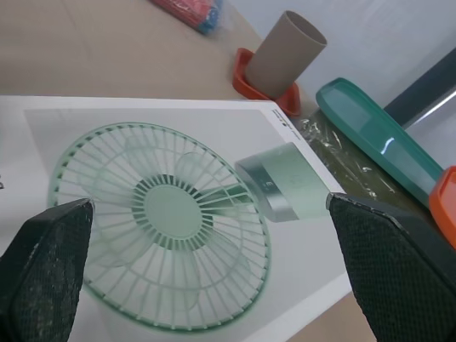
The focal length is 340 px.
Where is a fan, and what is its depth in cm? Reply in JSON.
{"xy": [179, 255], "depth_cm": 14.6}
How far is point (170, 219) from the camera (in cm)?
15.6
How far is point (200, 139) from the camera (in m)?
0.20
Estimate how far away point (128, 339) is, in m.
0.12
